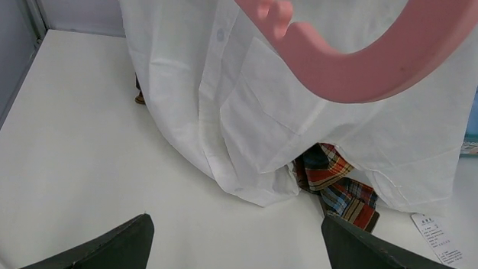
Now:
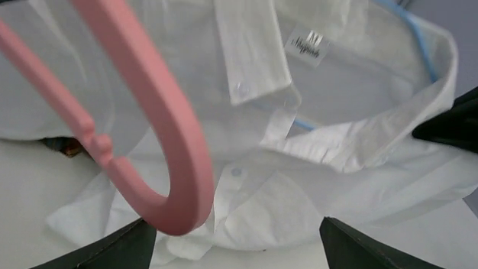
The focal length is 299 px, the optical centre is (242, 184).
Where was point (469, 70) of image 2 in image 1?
out of view
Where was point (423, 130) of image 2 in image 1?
out of view
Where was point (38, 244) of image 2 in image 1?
[143, 202]
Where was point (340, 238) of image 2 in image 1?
on the gripper
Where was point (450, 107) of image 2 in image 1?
out of view
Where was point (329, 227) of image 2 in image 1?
on the gripper
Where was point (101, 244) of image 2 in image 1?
on the gripper
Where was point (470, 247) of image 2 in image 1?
out of view
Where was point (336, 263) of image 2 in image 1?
on the gripper
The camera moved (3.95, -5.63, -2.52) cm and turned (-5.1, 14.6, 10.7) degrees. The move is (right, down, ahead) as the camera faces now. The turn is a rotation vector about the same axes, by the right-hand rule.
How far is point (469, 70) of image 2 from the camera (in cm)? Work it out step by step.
Match in image 1: out of view, so can't triangulate
Depth ≈ 74.6 cm
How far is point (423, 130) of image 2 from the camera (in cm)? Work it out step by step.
Match in image 1: out of view, so can't triangulate
Depth ≈ 24.9 cm
